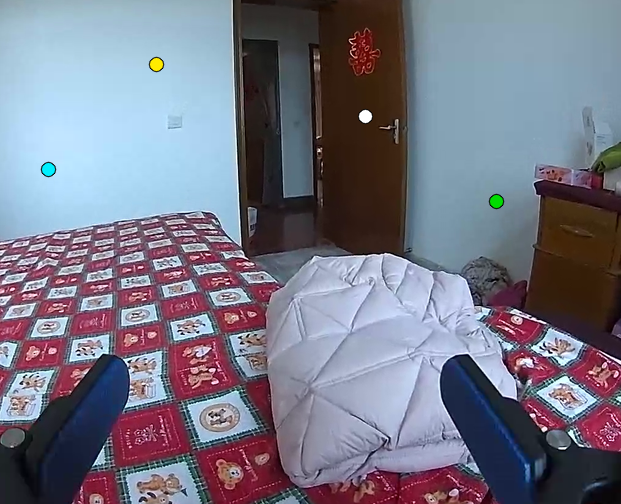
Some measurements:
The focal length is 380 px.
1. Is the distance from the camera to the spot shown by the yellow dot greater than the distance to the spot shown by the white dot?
no
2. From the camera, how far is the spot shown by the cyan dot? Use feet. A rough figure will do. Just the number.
6
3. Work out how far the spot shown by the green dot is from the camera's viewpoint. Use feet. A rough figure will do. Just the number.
6
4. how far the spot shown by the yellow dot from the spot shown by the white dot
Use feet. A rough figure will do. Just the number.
5
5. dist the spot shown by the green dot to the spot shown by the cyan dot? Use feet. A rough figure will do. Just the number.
8
